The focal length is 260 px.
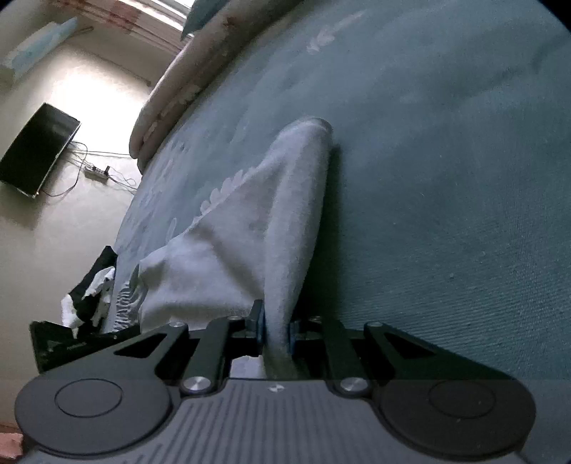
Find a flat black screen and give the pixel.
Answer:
[36, 150]

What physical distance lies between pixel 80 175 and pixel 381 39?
206.6 cm

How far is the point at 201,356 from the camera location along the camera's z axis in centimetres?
6.9

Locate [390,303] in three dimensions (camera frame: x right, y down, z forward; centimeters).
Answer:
(5.0, 2.6, 10.6)

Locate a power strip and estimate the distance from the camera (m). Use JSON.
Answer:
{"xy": [96, 171], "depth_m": 1.604}

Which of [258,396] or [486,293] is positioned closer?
[258,396]

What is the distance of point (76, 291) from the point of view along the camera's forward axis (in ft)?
2.631

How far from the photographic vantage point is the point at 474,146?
0.096 m

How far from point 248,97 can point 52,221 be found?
67.94 inches

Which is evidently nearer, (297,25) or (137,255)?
(297,25)

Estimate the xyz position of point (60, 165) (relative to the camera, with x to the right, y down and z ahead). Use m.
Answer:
(-1.584, -0.578, 1.394)

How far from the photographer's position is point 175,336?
0.077 metres

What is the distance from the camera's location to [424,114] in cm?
12.6

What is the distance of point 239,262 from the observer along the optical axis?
0.174 meters

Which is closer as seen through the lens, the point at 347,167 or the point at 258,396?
the point at 258,396

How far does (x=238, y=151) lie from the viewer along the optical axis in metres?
0.324

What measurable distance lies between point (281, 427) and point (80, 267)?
1884 millimetres

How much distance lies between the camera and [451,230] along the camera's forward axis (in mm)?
96

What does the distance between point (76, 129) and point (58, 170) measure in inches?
13.65
